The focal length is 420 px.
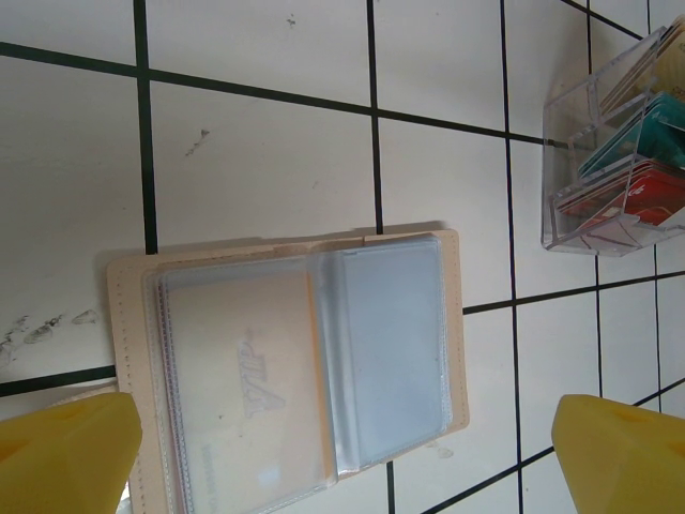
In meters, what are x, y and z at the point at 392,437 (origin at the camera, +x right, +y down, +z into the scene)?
(0.024, 0.081, 0.192)

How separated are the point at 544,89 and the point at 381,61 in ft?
0.440

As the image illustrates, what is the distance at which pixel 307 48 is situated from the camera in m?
0.178

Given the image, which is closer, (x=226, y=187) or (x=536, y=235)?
(x=226, y=187)

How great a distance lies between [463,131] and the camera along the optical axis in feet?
0.753

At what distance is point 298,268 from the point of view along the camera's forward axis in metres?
0.168

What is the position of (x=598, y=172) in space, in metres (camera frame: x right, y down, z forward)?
(0.151, -0.051, 0.245)

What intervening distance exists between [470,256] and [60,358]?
0.190m

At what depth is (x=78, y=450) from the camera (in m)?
0.075

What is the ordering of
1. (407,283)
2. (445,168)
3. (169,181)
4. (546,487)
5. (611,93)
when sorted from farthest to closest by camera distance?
(546,487), (611,93), (445,168), (407,283), (169,181)

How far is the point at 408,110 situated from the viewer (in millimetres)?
208

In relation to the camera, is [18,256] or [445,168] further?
[445,168]

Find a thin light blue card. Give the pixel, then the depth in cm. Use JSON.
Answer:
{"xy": [391, 343], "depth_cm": 19.2}

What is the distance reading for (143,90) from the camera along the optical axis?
143 millimetres

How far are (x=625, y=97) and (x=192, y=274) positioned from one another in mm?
249

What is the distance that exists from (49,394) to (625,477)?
0.490 feet

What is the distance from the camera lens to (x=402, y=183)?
0.206 metres

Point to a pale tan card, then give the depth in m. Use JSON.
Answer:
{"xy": [241, 365], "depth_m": 0.156}

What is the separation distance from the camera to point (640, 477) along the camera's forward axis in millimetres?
68
